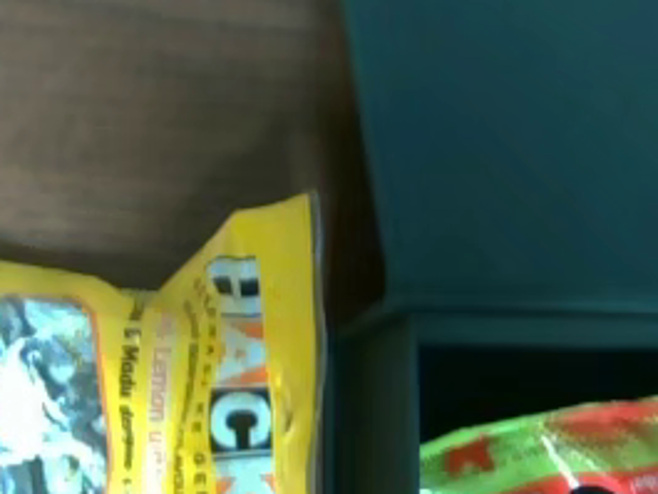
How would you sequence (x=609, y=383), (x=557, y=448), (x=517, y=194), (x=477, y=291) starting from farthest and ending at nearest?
(x=609, y=383) > (x=557, y=448) > (x=517, y=194) > (x=477, y=291)

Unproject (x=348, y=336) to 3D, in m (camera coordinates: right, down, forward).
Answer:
(0.004, 0.025, 0.231)

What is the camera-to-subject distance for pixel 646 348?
25.0 cm

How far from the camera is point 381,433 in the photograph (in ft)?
0.66

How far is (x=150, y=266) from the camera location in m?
0.26

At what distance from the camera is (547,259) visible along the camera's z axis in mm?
199

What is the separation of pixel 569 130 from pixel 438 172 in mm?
41

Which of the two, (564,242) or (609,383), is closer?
(564,242)

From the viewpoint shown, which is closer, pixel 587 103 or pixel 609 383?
pixel 587 103

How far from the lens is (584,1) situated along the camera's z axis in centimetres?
26.7

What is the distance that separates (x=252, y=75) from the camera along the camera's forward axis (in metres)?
0.28

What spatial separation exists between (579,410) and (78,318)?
140 millimetres

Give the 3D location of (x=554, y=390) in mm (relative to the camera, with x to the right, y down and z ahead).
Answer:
(65, 43, 259)

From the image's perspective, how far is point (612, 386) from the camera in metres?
0.26

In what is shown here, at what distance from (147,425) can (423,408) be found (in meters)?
0.09

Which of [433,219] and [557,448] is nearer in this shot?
[433,219]

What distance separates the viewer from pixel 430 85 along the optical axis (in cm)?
23.1

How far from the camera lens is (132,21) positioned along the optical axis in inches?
10.77

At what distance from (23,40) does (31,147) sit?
39 millimetres

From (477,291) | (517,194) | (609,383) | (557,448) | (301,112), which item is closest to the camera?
(477,291)

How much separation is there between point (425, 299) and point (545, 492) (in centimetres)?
7.6

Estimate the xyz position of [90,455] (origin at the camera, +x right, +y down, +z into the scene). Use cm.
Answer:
(-6.4, 5.7, 21.0)

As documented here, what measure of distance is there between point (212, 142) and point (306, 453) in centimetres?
11.0
